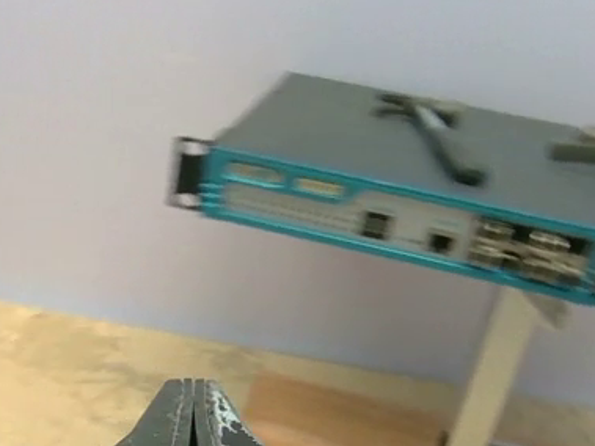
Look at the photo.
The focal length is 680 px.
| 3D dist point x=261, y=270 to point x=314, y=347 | 11.2 centimeters. |
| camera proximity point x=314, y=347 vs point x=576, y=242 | Point x=576, y=242. |
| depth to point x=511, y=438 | 70.3 centimeters. |
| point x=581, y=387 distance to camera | 78.9 centimeters. |
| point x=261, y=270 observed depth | 72.6 centimeters. |
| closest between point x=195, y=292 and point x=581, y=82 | Point x=581, y=82. |
